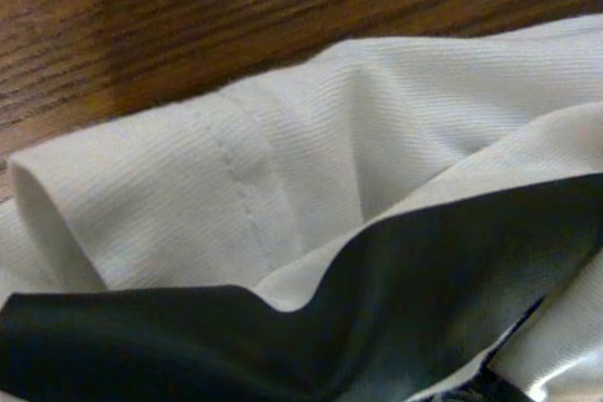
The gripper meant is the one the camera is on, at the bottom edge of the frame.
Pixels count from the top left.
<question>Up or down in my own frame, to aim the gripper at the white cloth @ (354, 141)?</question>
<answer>Move the gripper up.</answer>
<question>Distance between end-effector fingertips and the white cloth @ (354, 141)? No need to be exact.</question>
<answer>Close to 5cm.</answer>
